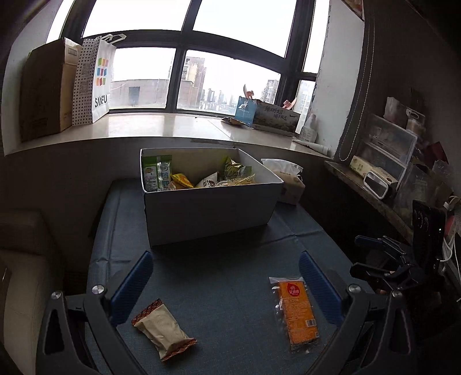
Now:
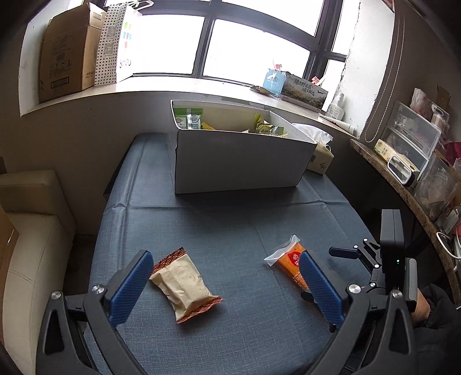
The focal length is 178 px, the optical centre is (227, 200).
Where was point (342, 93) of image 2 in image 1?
[314, 114]
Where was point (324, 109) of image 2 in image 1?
[297, 131]
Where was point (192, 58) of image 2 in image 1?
[165, 91]
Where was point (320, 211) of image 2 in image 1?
[291, 245]
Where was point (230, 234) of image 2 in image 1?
[202, 282]
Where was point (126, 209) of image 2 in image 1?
[109, 263]
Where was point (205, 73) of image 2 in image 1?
[178, 106]
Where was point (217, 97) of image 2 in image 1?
[186, 140]
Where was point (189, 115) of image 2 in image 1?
[159, 164]
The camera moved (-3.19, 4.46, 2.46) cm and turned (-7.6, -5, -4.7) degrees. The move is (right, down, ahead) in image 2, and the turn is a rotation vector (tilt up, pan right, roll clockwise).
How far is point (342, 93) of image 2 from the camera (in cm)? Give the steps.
In image 1: (314, 114)
Lens distortion: too large to triangulate
Depth by eye ~ 66.5 cm
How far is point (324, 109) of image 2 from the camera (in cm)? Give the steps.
In image 1: (297, 131)
Lens distortion: too large to triangulate
Depth by eye ~ 85.8 cm
